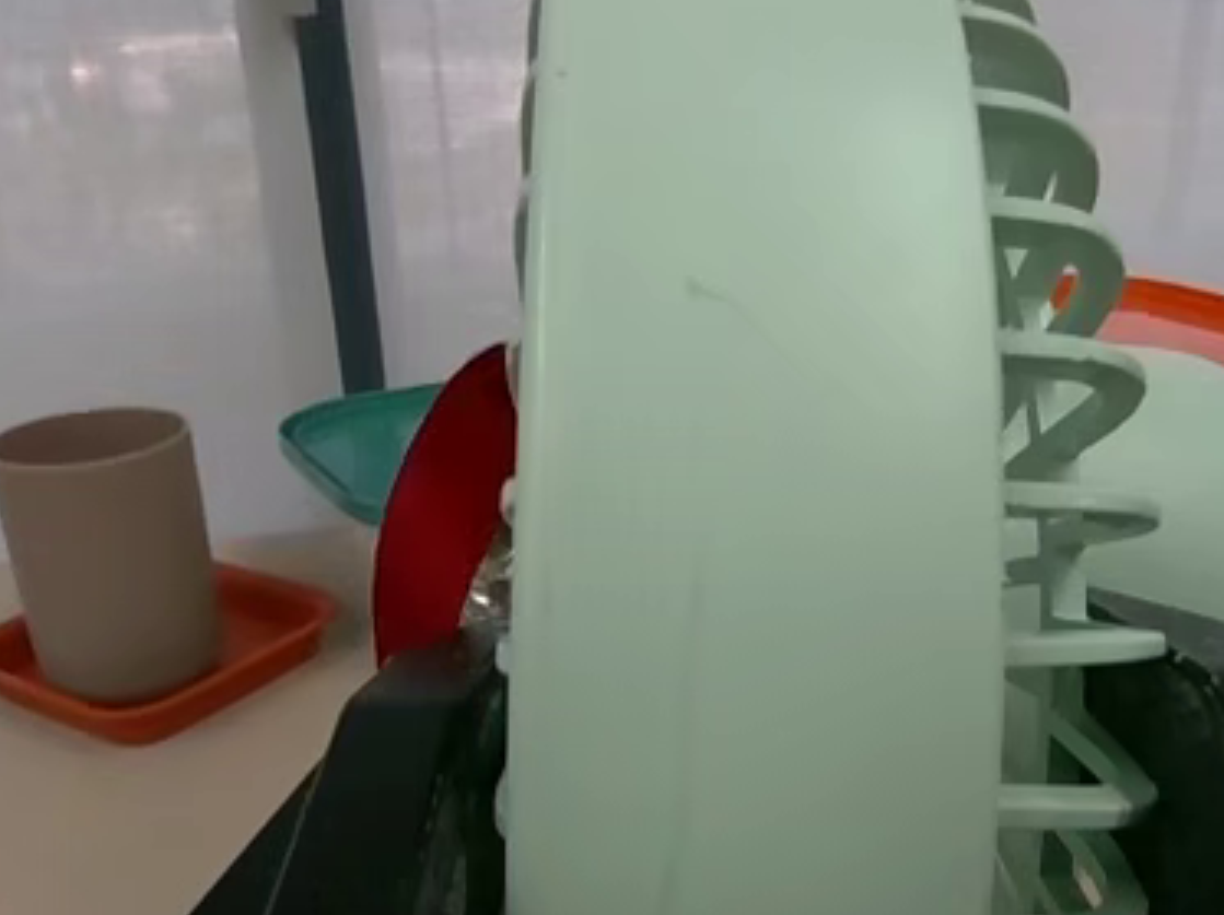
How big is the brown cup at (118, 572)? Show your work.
True span ≈ 11.7 cm
Endpoints: (79, 413), (150, 696)
Span in pixels = √((150 - 79)² + (696 - 413)²) = 292 px
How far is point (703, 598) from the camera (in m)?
0.063
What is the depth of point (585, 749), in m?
0.063
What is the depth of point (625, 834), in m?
0.062
